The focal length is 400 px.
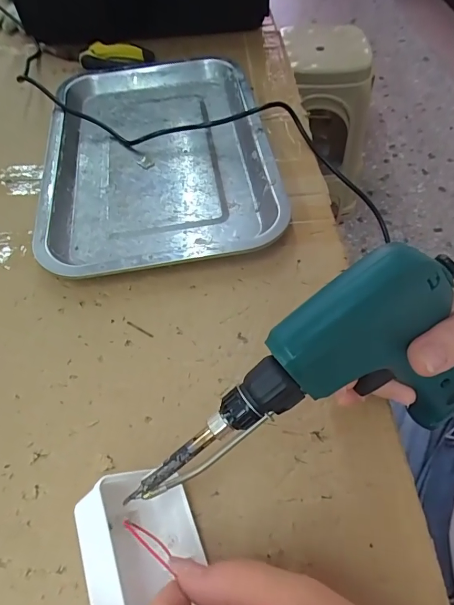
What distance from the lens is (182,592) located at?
16.9cm

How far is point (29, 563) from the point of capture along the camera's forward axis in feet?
0.723

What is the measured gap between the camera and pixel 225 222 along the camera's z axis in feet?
1.153

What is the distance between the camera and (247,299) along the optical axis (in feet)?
1.007

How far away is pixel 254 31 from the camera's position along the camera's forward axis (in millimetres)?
554

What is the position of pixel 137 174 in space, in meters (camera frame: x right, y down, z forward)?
(-0.086, -0.123, 0.389)

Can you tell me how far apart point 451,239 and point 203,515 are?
1.471 m

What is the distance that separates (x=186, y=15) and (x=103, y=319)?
49.1 centimetres

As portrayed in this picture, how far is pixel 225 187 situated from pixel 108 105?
0.203 metres

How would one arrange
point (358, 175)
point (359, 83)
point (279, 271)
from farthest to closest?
point (358, 175) → point (359, 83) → point (279, 271)

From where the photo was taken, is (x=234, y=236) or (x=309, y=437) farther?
(x=234, y=236)

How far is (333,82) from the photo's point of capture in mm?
1104

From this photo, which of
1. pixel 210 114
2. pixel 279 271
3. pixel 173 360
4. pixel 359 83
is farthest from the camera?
pixel 359 83

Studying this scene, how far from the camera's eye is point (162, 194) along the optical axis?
1.222 ft

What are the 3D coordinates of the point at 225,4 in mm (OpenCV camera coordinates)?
(-2, -390, 528)

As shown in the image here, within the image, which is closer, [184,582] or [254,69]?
[184,582]

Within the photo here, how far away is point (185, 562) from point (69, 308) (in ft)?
0.664

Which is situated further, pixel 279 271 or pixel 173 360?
pixel 279 271

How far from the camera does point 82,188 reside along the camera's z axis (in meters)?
0.387

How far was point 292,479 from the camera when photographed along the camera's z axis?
23.8 centimetres

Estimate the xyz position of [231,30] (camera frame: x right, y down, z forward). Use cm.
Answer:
(0.7, -38.5, 57.1)

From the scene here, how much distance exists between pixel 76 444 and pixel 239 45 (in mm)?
542

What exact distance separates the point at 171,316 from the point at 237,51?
42.7cm
